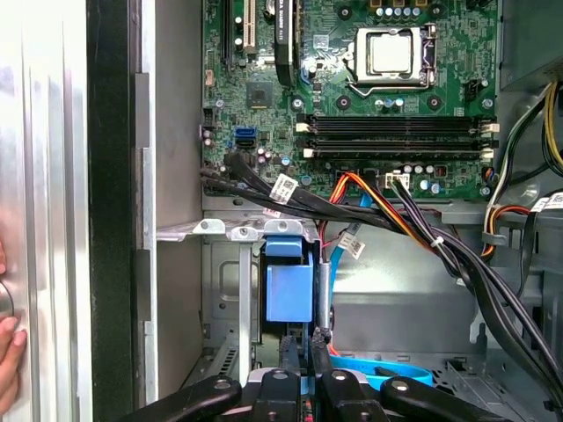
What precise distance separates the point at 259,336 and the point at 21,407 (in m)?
0.321

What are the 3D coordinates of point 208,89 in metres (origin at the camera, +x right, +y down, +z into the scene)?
(-0.062, -0.107, 0.296)

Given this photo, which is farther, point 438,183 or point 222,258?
point 222,258

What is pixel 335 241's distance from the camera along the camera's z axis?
0.872 ft

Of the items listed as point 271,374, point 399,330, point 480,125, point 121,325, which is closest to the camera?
point 271,374

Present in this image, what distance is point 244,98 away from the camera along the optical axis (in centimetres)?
29.5

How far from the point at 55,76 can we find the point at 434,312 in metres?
0.412

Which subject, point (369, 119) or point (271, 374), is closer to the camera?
point (271, 374)

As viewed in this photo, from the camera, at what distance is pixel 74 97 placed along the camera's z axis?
0.322 meters

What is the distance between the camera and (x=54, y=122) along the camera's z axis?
0.324 m

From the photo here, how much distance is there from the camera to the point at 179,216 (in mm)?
247

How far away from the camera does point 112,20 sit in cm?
14.1

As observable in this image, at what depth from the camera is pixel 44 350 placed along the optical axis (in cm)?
33.6

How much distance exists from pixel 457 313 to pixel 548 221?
0.419 ft

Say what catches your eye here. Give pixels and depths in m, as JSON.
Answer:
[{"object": "motherboard", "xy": [352, 98], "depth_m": 0.291}, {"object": "disk", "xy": [288, 290], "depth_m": 0.159}]

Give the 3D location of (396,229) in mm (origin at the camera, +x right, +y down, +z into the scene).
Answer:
(80, 10, 244)

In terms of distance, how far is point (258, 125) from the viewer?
11.63 inches

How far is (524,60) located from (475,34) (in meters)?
0.045
